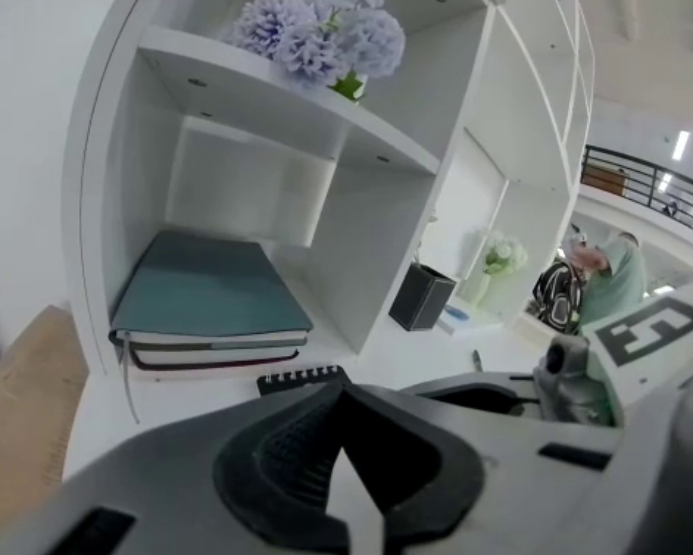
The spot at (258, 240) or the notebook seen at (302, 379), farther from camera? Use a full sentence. Of the spot at (258, 240) and the notebook seen at (302, 379), the one farther from the camera is the spot at (258, 240).
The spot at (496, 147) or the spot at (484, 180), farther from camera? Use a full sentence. Of the spot at (496, 147) and the spot at (484, 180), the one farther from the camera is the spot at (484, 180).
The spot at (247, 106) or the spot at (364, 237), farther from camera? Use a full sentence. Of the spot at (247, 106) and the spot at (364, 237), the one farther from the camera is the spot at (364, 237).
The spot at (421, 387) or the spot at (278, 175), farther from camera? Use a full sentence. Of the spot at (421, 387) and the spot at (278, 175), the one farther from the camera is the spot at (278, 175).
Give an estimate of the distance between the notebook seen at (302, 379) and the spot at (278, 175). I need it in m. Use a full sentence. Between the notebook seen at (302, 379) and the spot at (278, 175), the distance is 0.318 m.
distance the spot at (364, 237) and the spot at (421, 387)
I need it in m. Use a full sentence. The estimated distance from the spot at (421, 387) to the spot at (364, 237) is 0.201 m.
